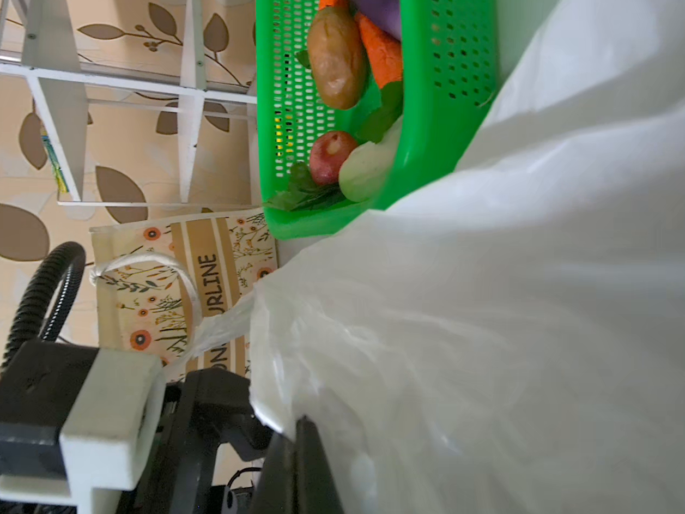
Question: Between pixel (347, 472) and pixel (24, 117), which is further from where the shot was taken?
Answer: pixel (24, 117)

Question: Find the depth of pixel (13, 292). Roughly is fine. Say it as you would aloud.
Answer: twenty-five inches

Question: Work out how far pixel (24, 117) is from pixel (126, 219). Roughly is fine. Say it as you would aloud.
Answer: eleven inches

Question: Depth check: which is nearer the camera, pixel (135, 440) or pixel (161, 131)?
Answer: pixel (135, 440)

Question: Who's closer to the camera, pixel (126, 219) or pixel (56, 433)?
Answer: pixel (56, 433)

